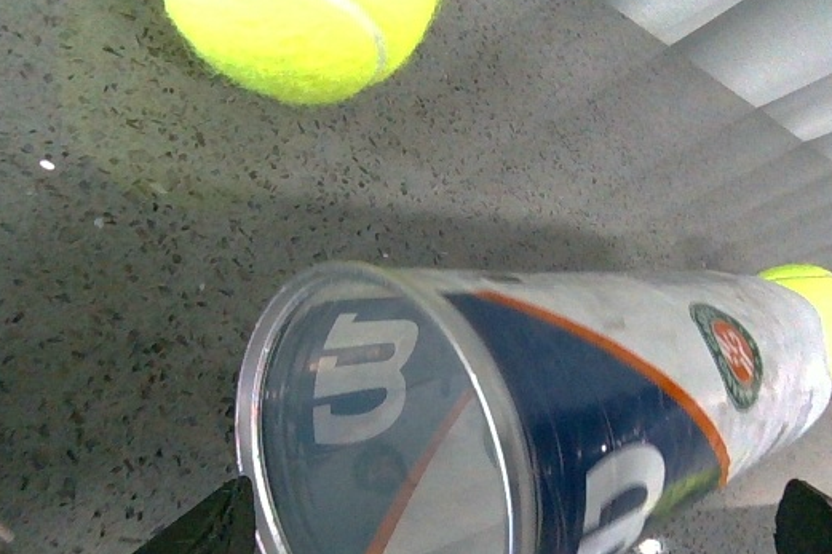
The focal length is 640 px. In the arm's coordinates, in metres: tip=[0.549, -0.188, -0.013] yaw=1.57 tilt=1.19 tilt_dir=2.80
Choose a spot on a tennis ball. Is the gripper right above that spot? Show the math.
Tennis ball: at (304, 42)
Going straight down, the gripper lands at: (507, 505)
Gap right in the picture ~ -0.044 m
Gap up in the picture ~ 0.096 m
Picture right, in the arm's axes = (cos(yaw), sin(yaw)) = (cos(1.57), sin(1.57)) = (0.001, 1.000)
Picture up, in the arm's axes = (-sin(yaw), cos(yaw)) = (-1.000, 0.001)
Move = gap right * picture right + gap up * picture up = -0.044 * (0.001, 1.000) + 0.096 * (-1.000, 0.001) = (-0.096, -0.044) m
New position = tip + move = (0.549, -0.188) + (-0.096, -0.044) = (0.453, -0.232) m
Distance to move = sqrt((-0.096)**2 + (-0.044)**2) = 0.106 m
Lined up (within 0.02 m)? 0.106 >= 0.02, so no
